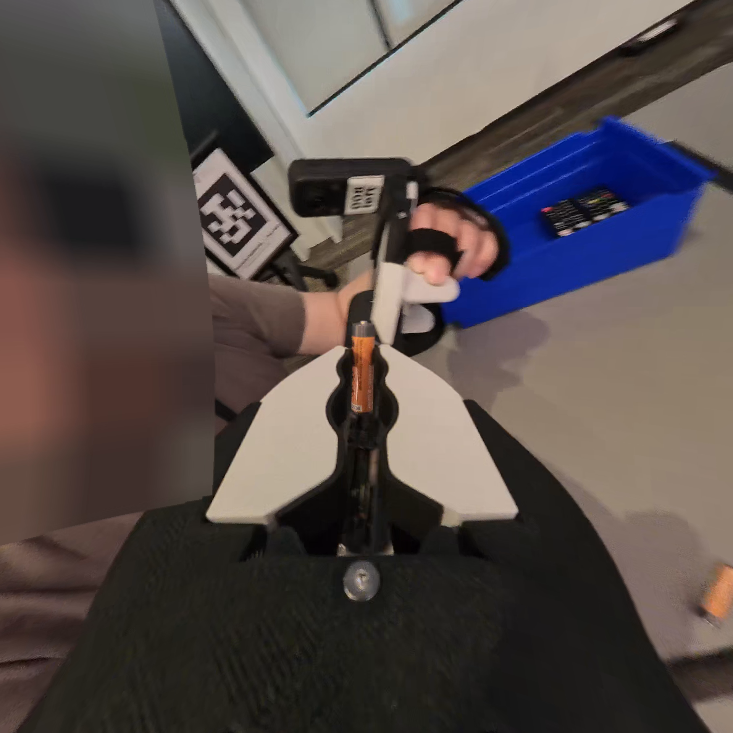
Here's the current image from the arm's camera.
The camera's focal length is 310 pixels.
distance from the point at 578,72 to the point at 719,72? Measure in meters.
2.540 m.
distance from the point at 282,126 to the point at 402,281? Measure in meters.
2.816 m.
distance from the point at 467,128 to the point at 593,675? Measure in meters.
3.112 m.
